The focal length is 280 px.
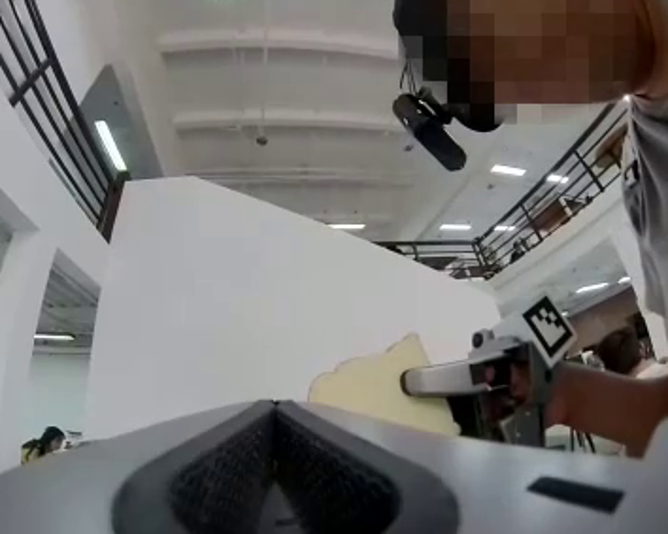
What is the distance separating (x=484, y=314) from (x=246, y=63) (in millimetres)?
5217

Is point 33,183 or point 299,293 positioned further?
point 299,293

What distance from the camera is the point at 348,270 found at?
2.814m

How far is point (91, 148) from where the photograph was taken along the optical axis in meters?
2.019

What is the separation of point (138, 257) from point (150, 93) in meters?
2.830

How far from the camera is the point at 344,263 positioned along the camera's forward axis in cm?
283.9

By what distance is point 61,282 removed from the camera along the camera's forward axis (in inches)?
89.48

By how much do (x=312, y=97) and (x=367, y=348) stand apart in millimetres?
4889

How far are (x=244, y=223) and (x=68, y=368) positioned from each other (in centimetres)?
462.0

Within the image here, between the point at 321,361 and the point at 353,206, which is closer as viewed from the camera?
the point at 321,361

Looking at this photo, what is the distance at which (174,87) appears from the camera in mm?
4133

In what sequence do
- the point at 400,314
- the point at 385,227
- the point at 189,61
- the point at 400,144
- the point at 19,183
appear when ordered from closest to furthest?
the point at 19,183, the point at 400,314, the point at 189,61, the point at 400,144, the point at 385,227

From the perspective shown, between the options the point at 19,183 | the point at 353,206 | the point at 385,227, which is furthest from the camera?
the point at 385,227

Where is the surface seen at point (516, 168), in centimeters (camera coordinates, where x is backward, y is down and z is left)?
(-701.4, -249.5, -486.3)

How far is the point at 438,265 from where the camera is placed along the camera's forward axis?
5758mm

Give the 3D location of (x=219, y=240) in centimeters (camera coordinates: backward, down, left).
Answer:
(-259.5, -26.1, 109.7)

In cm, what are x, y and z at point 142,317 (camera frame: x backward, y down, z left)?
(-206.6, 45.7, 162.6)

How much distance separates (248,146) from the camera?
5.673m

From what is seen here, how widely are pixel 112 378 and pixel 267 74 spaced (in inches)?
207.66

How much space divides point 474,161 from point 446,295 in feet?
15.589

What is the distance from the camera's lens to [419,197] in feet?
25.807

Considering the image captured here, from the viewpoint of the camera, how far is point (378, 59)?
15.551ft

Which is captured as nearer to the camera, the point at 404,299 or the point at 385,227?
the point at 404,299
